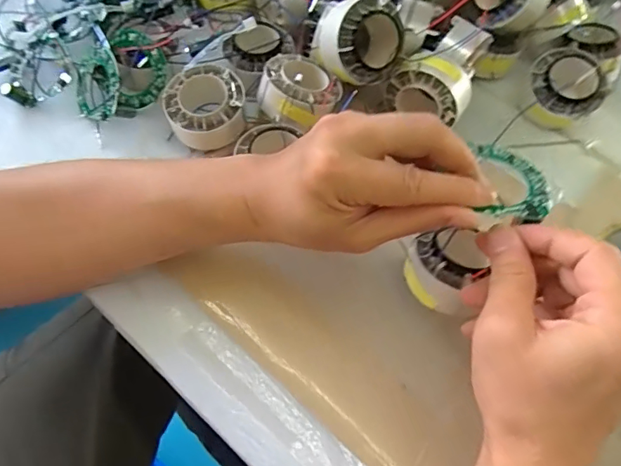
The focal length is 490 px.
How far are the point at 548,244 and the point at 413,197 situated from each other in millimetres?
76

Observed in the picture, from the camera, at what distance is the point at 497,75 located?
491 millimetres

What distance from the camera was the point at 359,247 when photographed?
29.1cm

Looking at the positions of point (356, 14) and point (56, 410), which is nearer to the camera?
point (356, 14)

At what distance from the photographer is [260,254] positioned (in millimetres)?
356

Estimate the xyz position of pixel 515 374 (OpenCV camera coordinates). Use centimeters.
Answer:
(9.8, 6.8, 24.2)

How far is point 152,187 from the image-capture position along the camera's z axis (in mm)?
310

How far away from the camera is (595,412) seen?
0.233 metres

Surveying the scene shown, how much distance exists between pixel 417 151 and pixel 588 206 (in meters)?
0.244

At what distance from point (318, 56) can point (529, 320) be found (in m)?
0.286

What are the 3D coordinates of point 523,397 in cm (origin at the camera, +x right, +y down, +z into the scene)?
(10.1, 7.8, 24.1)

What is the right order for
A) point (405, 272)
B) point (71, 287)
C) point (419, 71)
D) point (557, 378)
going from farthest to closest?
point (419, 71) > point (405, 272) > point (71, 287) > point (557, 378)

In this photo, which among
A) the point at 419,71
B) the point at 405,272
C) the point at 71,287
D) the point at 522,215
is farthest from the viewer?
the point at 419,71

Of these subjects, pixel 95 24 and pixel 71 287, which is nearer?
pixel 71 287

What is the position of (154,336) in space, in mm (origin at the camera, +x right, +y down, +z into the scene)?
(-112, 74, 345)

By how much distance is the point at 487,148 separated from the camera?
0.314 m

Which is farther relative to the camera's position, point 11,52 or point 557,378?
point 11,52

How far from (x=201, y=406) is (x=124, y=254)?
0.115 m

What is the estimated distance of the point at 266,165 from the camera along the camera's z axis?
30.4 centimetres

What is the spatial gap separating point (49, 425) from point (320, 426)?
0.965 ft

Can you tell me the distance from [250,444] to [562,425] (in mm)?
182

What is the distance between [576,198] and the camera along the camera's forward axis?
1.430ft

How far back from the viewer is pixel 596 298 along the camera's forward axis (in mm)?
243
